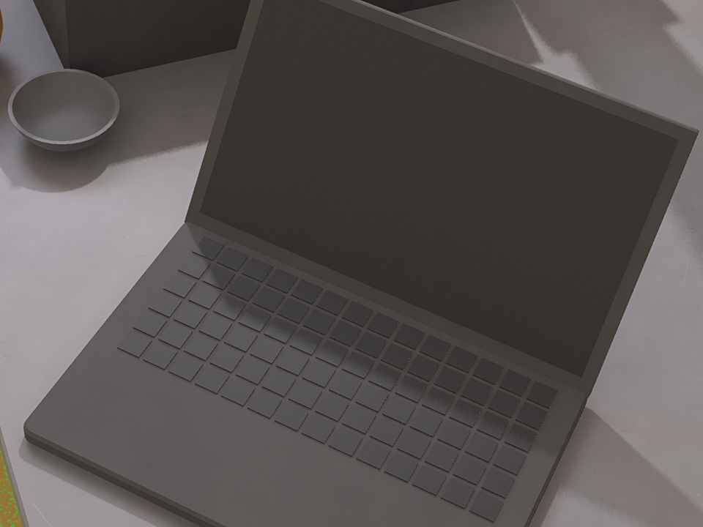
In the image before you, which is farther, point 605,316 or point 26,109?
point 26,109

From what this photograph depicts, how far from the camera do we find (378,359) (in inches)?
36.80

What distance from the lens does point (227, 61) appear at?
1.128m

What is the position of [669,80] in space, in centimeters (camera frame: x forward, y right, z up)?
(116.2, 25.7, 14.8)

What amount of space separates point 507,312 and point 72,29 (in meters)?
0.388

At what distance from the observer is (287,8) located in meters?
0.942

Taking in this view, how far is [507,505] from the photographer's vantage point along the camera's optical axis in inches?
34.30

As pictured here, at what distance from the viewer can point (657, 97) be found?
3.762 feet

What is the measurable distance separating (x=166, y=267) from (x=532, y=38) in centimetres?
39.3

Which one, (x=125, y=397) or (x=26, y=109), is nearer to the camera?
(x=125, y=397)

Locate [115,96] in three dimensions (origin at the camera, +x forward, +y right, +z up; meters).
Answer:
(1.054, -0.173, 0.122)

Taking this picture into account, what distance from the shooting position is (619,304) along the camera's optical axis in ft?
2.991

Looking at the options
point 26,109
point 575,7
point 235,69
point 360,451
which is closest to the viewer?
point 360,451

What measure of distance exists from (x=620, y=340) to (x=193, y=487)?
12.32 inches

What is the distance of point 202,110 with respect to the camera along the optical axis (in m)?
1.090

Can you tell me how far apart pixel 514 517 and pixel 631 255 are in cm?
18.0

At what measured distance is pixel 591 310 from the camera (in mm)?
918
